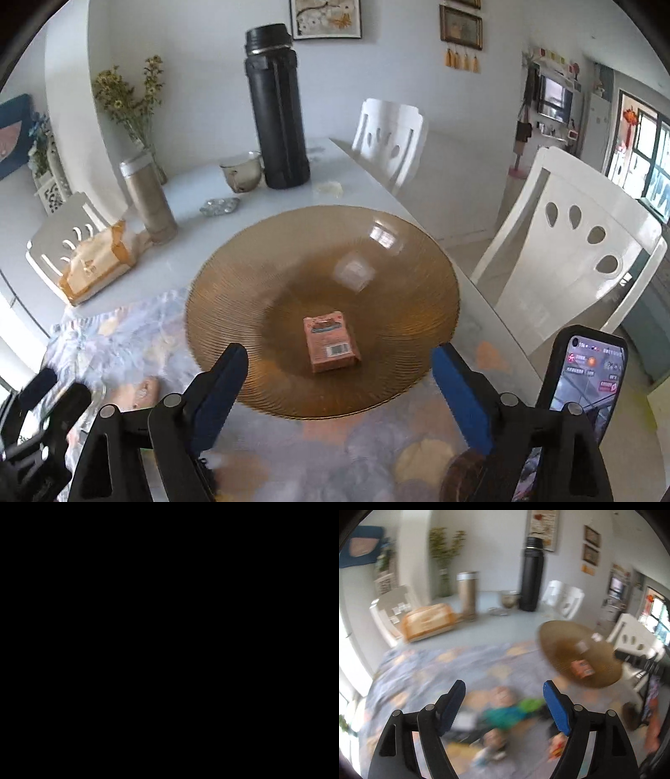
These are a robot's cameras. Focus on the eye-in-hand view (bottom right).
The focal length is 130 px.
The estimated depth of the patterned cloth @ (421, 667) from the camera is 27.3 cm.
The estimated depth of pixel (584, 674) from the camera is 26.8 cm.
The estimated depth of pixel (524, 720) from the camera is 20.1 cm.
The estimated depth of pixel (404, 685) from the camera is 22.0 cm.
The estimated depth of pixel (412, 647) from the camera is 32.8 cm.
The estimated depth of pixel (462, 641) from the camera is 37.7 cm.
